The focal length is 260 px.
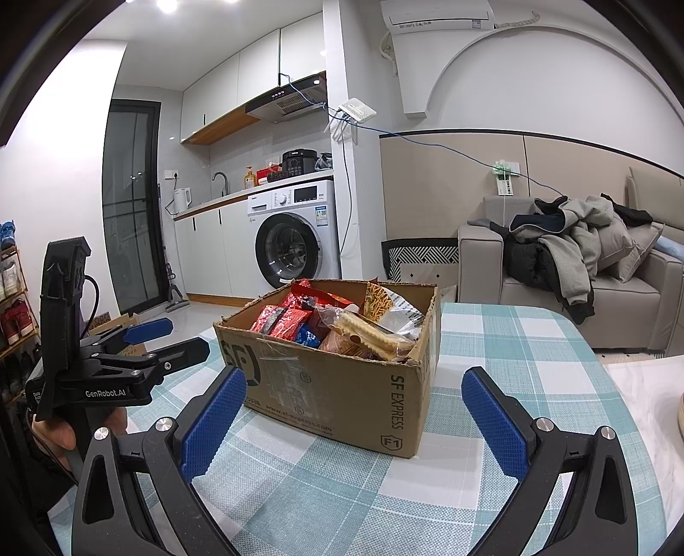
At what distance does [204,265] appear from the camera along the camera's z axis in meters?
2.54

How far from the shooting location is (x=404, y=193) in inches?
88.18

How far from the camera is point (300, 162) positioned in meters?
2.06

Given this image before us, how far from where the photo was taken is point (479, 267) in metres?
1.19

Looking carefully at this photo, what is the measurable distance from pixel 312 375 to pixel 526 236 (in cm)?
145.2

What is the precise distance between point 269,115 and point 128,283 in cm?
233.7

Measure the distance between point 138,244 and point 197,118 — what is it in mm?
1604

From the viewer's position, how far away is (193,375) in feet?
1.21

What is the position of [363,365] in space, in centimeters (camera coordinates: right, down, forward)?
(0.7, 5.1, 18.9)

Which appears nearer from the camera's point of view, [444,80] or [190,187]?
[444,80]

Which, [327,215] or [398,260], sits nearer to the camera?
[327,215]

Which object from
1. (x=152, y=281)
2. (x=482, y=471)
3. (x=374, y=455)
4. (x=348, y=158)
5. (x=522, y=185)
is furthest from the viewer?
(x=152, y=281)

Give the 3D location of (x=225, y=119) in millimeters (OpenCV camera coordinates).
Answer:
(-1388, -1917, 2122)

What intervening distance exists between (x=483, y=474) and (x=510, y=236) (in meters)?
1.47

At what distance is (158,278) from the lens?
2.44m

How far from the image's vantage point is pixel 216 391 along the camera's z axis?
8.2cm

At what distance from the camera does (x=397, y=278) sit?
2.46 m

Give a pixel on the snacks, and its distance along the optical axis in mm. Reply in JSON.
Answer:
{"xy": [342, 325], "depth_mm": 237}
